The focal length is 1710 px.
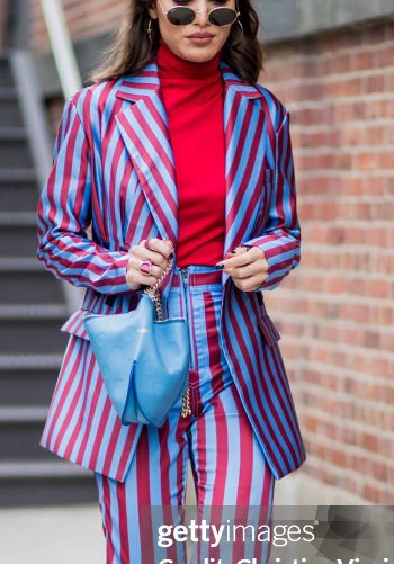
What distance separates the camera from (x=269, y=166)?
3564 mm

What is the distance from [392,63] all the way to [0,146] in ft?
14.8

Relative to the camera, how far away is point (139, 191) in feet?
11.4

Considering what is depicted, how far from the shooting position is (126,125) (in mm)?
3496

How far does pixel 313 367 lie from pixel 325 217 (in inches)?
21.4

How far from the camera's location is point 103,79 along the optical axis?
11.8 feet

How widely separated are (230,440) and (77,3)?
256 inches

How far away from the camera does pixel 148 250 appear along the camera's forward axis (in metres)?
3.34

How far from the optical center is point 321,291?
19.8 feet

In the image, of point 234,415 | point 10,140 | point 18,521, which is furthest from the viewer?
point 10,140

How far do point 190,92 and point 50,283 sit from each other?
518cm

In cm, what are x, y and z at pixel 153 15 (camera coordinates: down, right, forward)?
(-55, -9, 357)

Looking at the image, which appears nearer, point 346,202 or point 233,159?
point 233,159

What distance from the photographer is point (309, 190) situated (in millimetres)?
6132

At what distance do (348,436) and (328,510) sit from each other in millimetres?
263

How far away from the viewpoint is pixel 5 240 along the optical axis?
8.92m

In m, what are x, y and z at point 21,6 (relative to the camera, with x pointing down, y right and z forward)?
(-1.71, -1.08, 10.70)

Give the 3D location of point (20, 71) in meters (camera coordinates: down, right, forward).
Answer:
(-1.25, -1.05, 10.29)

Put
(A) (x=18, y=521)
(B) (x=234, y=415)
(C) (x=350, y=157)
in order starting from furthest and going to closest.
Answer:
(A) (x=18, y=521)
(C) (x=350, y=157)
(B) (x=234, y=415)

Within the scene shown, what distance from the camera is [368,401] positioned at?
5.60 metres

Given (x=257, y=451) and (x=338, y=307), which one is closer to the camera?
(x=257, y=451)

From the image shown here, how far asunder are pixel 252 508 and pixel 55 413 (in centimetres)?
50

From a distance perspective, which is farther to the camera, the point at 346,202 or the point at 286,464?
the point at 346,202
